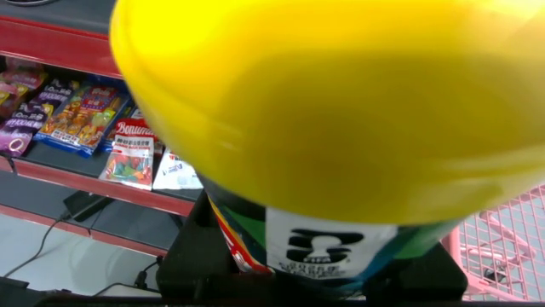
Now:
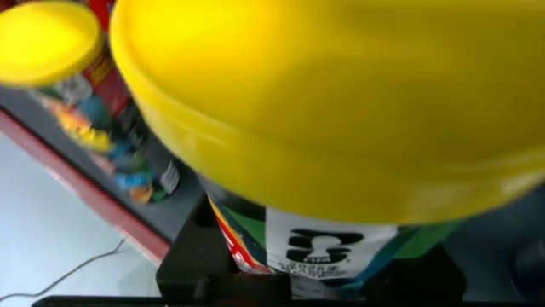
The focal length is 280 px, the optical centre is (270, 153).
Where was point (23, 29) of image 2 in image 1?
out of view
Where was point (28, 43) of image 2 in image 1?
out of view
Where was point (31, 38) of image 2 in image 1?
out of view
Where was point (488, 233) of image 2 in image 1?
out of view
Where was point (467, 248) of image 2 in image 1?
out of view
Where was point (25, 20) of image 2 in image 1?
out of view
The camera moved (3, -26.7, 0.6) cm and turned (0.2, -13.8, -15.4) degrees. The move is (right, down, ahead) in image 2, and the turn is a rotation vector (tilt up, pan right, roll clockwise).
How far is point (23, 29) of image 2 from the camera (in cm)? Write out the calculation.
In image 1: out of view, so can't triangulate
Estimated depth ≈ 16.1 cm
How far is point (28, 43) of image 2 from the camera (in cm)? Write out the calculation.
In image 1: out of view, so can't triangulate
Estimated depth ≈ 15.5 cm
